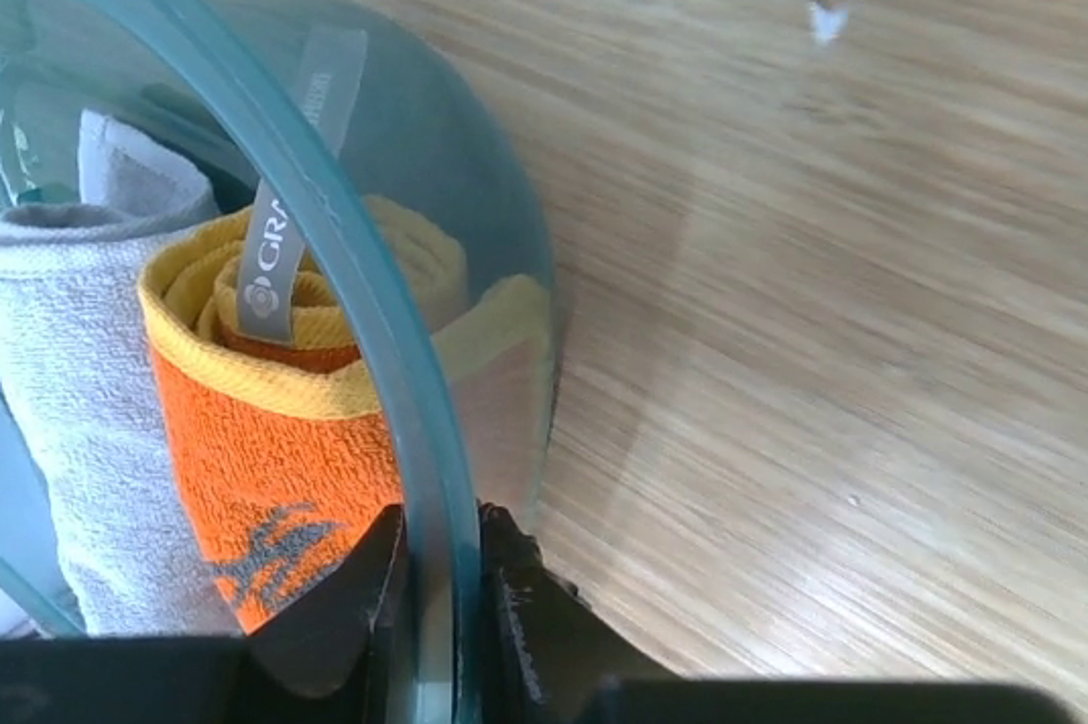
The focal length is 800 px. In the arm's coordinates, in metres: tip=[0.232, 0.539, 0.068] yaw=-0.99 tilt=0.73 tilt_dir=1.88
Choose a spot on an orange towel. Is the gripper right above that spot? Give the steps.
Orange towel: pixel (279, 434)
Going straight down, the gripper lands at: (588, 402)
Gap right in the image ≈ -0.024 m
Gap up in the image ≈ 0.018 m, after correcting for the viewing angle (in raw pixels, the point is below the landing spot)
Image right, in the arm's axes = (cos(yaw), sin(yaw)) = (cos(-0.99), sin(-0.99)) = (0.549, -0.836)
Image up, in the arm's axes = (-sin(yaw), cos(yaw)) = (0.836, 0.549)
Move = gap right * image right + gap up * image up = -0.024 * (0.549, -0.836) + 0.018 * (0.836, 0.549) = (0.002, 0.030) m
Target = tip + move = (0.232, 0.539) + (0.002, 0.030) = (0.234, 0.569) m
Distance to move = sqrt(0.002^2 + 0.030^2) = 0.030 m
Lined up (within 0.02 m)? 0.030 >= 0.02, so no
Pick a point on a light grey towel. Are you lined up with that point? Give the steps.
Light grey towel: pixel (53, 277)
Going straight down, the gripper lands at: (588, 402)
Gap right in the image ≈ -0.100 m
Gap up in the image ≈ 0.023 m
Image right, in the arm's axes = (cos(yaw), sin(yaw)) = (cos(-0.99), sin(-0.99)) = (0.549, -0.836)
Image up, in the arm's axes = (-sin(yaw), cos(yaw)) = (0.836, 0.549)
Move = gap right * image right + gap up * image up = -0.100 * (0.549, -0.836) + 0.023 * (0.836, 0.549) = (-0.036, 0.096) m
Target = tip + move = (0.232, 0.539) + (-0.036, 0.096) = (0.196, 0.635) m
Distance to move = sqrt((-0.036)^2 + 0.096^2) = 0.103 m
Lined up (within 0.02 m)? 0.103 >= 0.02, so no
